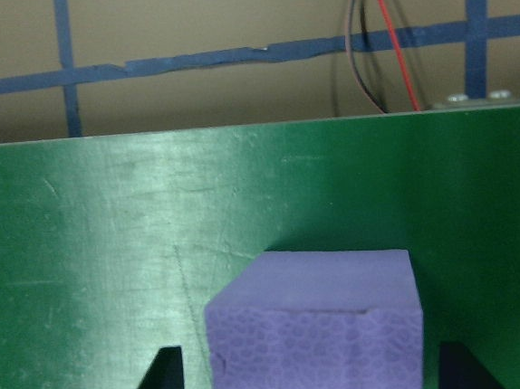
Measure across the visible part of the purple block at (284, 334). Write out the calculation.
Physical size ≈ 6.4 cm
Edge pixels: (207, 334), (423, 334)
Apparent size = 423 - 207 = 216 px
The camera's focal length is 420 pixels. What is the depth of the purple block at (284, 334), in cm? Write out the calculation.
Distance = focal length × physical size / apparent size = 420 × 6.4 / 216 = 12.4 cm
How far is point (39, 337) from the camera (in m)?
0.215
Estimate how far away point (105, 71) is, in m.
0.261
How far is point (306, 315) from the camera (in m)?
0.121
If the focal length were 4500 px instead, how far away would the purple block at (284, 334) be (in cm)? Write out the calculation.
Distance = focal length × physical size / apparent size = 4500 × 6.4 / 216 = 133.3 cm
